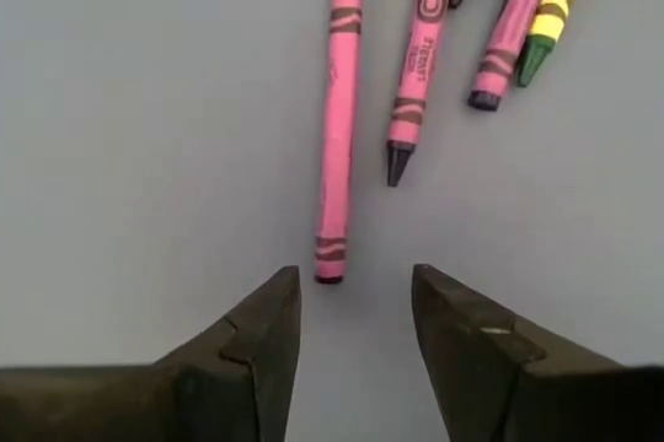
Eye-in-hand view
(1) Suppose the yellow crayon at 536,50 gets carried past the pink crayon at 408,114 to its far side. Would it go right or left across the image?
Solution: Left.
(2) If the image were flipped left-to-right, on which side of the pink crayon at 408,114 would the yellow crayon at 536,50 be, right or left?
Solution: Left.
